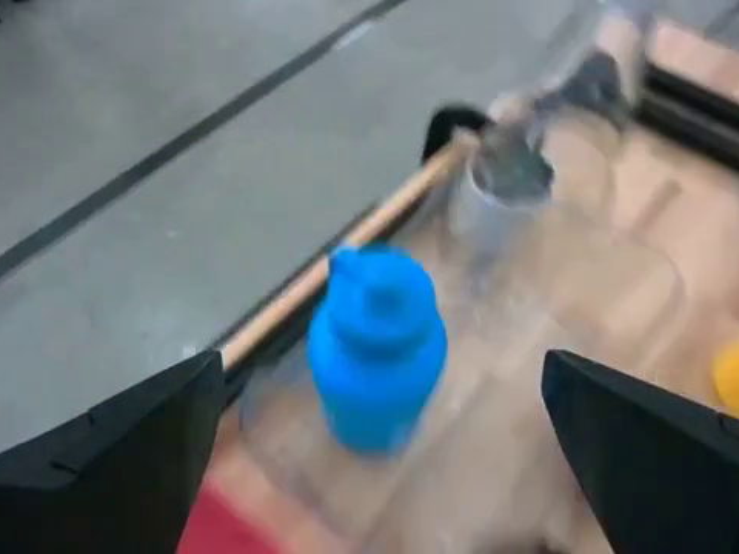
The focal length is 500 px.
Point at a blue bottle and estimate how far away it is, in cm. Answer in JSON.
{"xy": [376, 347], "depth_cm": 21.4}
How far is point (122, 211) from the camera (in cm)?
157.8
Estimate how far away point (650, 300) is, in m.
0.414
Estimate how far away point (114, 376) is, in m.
1.305
